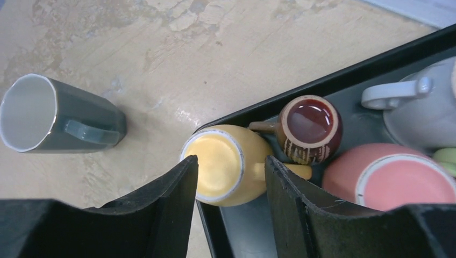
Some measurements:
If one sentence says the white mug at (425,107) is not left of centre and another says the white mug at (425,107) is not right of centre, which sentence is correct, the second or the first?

the first

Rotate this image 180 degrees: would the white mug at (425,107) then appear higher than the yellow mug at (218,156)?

no

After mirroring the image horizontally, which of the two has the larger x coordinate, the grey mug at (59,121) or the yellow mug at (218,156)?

the grey mug

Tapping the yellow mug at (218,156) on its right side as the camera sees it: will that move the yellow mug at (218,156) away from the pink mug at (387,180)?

yes

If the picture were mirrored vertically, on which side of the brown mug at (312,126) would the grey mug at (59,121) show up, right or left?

left

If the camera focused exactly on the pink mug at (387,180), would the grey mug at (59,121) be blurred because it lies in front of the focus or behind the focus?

behind the focus

